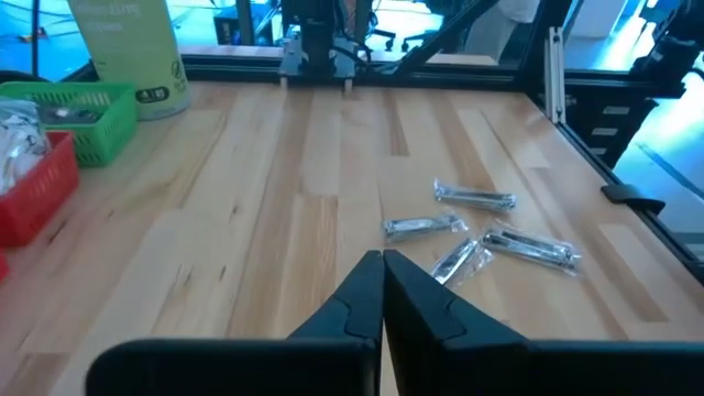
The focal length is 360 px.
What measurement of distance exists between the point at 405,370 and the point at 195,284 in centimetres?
25.3

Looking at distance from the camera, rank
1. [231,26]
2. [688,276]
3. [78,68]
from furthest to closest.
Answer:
[231,26] > [78,68] > [688,276]

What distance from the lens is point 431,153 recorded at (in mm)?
454

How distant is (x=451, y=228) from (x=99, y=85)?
0.46 metres

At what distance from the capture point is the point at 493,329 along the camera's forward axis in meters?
0.06

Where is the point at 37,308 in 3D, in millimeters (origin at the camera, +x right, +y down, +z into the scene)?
(-237, 80, 264)

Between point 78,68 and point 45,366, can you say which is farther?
point 78,68

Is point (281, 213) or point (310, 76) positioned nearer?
point (281, 213)

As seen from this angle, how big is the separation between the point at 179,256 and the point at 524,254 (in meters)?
0.31

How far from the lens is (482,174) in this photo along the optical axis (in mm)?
424

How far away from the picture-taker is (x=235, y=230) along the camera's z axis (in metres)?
0.34

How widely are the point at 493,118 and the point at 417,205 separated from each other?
0.25m

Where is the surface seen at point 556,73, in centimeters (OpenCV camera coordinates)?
(31.3, -19.9, 54.9)

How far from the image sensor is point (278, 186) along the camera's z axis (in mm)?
389

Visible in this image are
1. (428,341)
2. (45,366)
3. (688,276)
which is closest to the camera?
(428,341)

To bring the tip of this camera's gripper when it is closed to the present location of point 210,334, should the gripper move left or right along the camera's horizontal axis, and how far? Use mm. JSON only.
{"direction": "left", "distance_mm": 114}

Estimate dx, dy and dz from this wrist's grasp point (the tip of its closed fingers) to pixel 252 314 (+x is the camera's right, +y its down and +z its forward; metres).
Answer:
(-0.087, 0.066, 0.160)

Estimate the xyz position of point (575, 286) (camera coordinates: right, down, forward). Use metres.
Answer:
(0.189, 0.073, 0.301)

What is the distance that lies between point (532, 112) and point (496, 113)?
0.06 metres

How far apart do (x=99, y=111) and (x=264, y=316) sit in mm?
372

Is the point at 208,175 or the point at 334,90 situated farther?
the point at 334,90

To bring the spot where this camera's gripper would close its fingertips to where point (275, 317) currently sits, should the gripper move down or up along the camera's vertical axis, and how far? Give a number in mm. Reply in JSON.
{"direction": "down", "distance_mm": 68}

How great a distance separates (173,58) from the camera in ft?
1.55

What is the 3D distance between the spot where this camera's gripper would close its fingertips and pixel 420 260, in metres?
0.22

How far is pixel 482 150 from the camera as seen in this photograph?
467 mm

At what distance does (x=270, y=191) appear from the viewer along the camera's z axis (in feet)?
1.25

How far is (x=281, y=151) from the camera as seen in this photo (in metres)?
0.44
